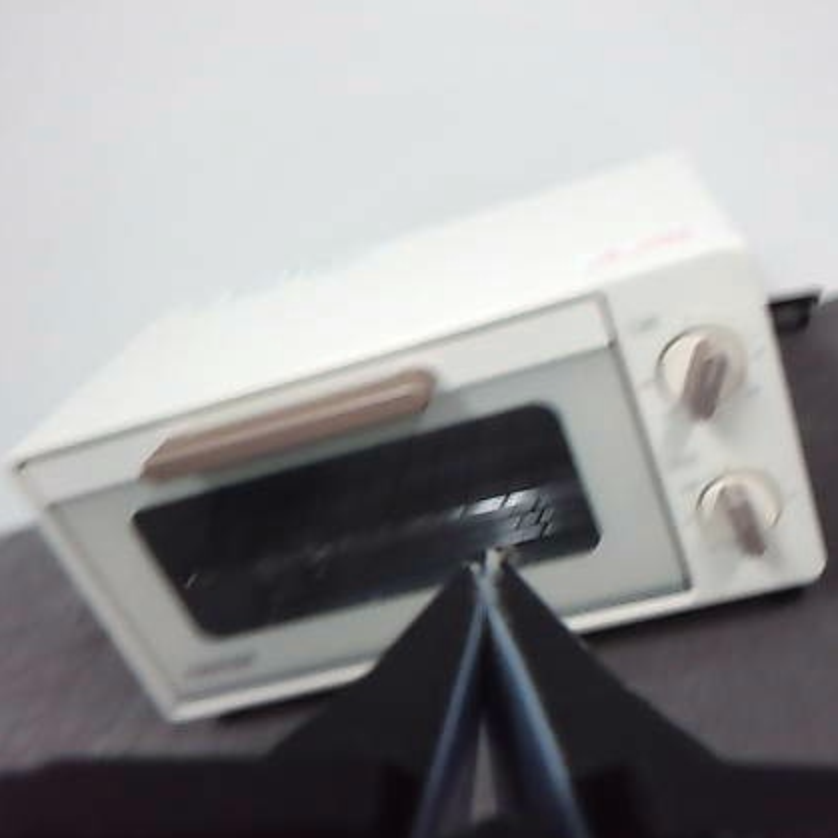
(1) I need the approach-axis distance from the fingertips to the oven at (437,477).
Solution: 27.3 cm
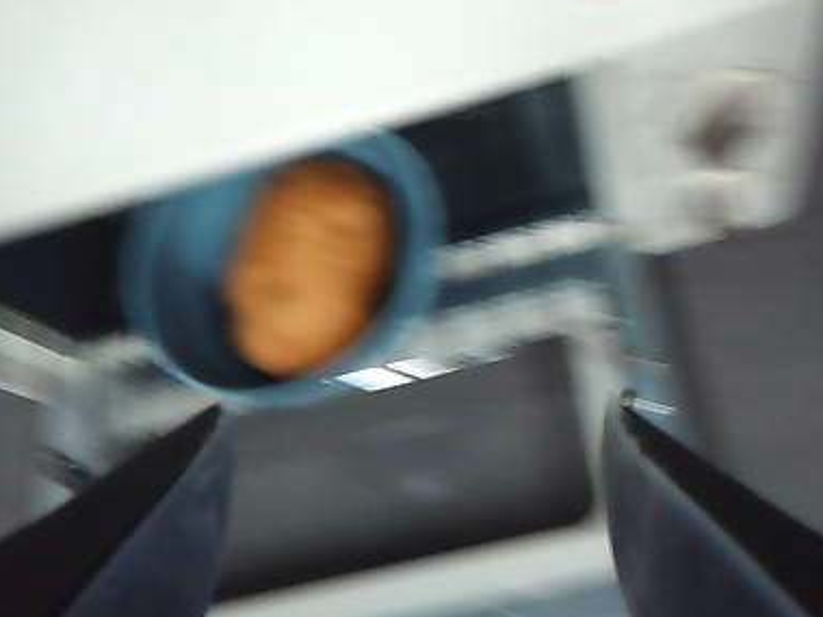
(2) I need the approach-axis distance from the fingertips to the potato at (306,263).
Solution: 21.8 cm
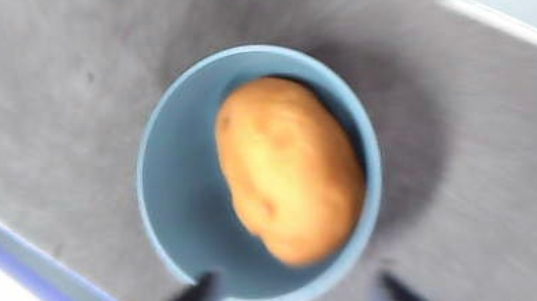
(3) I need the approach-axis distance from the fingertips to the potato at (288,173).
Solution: 13.6 cm
